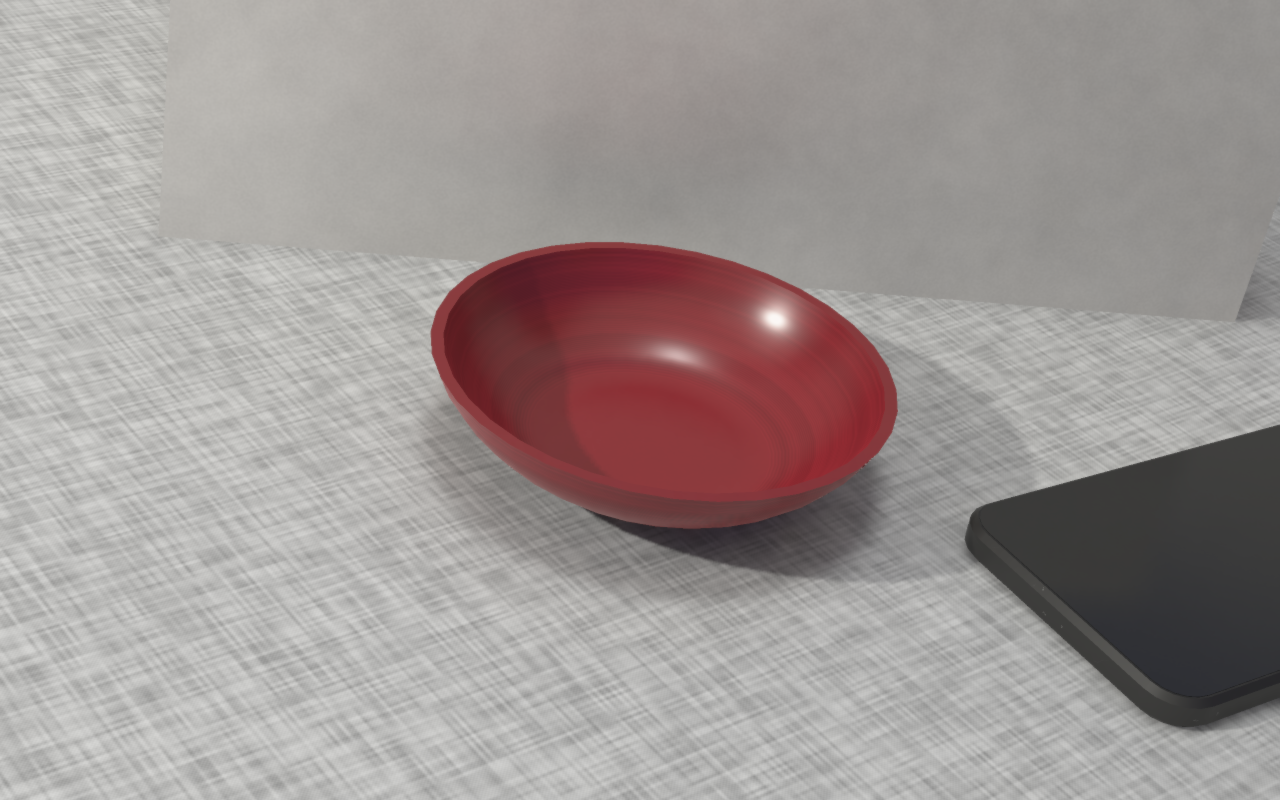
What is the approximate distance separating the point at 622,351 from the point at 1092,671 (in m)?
0.14

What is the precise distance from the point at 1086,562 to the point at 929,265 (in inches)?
5.09

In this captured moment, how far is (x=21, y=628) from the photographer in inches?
17.58

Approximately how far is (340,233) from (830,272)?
0.437 ft

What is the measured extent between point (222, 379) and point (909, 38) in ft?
0.64

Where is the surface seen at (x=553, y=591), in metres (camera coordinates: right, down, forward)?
(-0.019, 0.041, 0.484)

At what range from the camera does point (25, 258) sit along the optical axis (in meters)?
0.56

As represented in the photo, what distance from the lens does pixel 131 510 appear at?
1.588 feet

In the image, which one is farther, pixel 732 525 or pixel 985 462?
pixel 985 462

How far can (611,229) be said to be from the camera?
23.48 inches

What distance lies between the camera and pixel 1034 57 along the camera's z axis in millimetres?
583

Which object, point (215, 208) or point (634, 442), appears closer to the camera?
point (634, 442)

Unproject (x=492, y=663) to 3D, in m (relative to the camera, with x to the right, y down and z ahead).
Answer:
(-0.030, 0.054, 0.461)

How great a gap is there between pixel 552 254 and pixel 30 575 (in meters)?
0.16

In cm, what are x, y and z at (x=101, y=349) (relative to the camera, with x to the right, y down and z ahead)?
(-12.8, -1.2, 53.4)

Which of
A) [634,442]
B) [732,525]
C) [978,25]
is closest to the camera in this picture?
[732,525]

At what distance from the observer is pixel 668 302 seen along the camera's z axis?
0.56m

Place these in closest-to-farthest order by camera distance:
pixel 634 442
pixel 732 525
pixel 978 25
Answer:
pixel 732 525 → pixel 634 442 → pixel 978 25

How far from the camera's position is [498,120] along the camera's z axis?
57.5 cm

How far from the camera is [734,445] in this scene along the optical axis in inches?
21.08

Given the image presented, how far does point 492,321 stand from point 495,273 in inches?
0.47

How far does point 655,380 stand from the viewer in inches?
21.82

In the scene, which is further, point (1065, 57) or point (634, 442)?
point (1065, 57)
